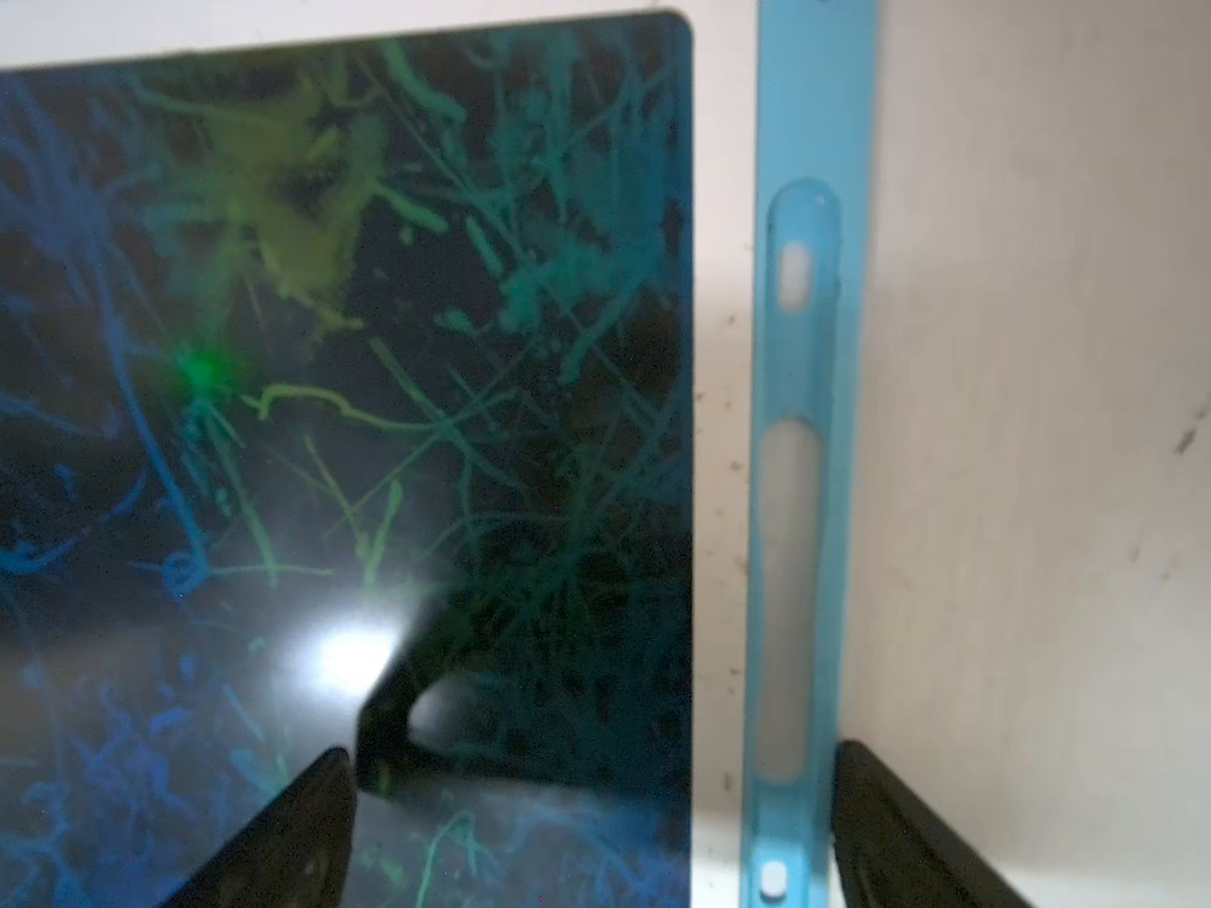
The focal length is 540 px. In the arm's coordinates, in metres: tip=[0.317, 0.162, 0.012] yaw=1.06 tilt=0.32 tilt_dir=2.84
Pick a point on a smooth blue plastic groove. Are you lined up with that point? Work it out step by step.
Smooth blue plastic groove: at (800, 351)
Spot straight below the gripper: (576, 785)
Gap right in the picture ≈ 0.033 m
Gap up in the picture ≈ 0.069 m
Picture right, in the arm's axes = (cos(yaw), sin(yaw)) = (cos(1.06), sin(1.06)) = (0.489, 0.872)
Picture up, in the arm's axes = (-sin(yaw), cos(yaw)) = (-0.872, 0.489)
Move = gap right × picture right + gap up × picture up = 0.033 × (0.489, 0.872) + 0.069 × (-0.872, 0.489) = (-0.044, 0.063) m
Target = tip + move = (0.317, 0.162) + (-0.044, 0.063) = (0.273, 0.225) m
Distance to move = √((-0.044)² + 0.063²) = 0.077 m
Lined up (within 0.02 m)? 0.077 ≥ 0.02, so no
